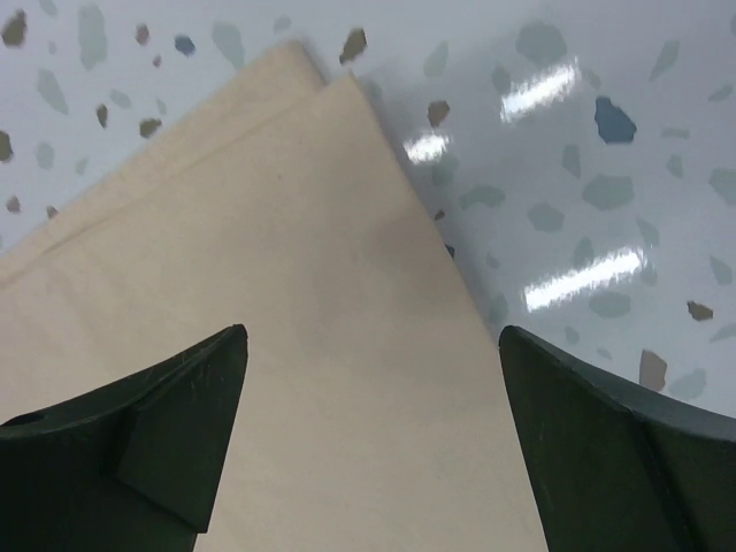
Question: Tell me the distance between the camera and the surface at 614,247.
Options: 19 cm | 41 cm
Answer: 19 cm

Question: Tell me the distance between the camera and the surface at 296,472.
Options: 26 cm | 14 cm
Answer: 26 cm

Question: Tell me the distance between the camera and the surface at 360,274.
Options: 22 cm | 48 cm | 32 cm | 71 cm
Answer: 22 cm

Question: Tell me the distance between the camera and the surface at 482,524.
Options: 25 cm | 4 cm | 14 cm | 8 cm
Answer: 25 cm

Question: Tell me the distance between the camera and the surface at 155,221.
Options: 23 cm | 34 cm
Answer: 23 cm

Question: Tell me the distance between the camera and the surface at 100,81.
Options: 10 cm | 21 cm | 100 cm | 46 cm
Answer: 21 cm

